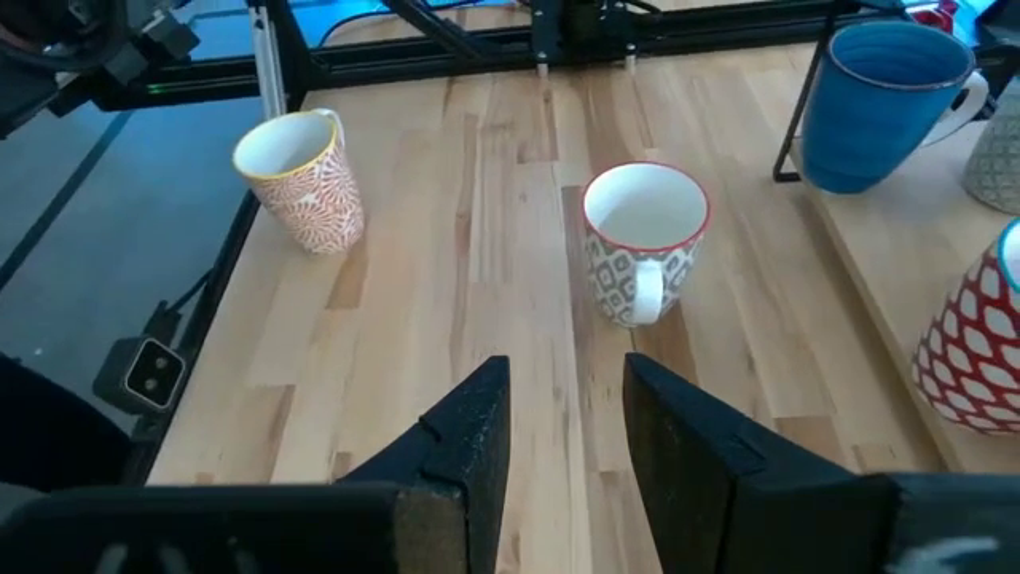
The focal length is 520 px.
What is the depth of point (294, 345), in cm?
43.0
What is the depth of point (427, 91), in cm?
63.9
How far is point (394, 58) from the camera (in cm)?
66.6
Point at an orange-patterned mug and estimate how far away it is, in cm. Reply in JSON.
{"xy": [298, 179], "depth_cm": 40.7}
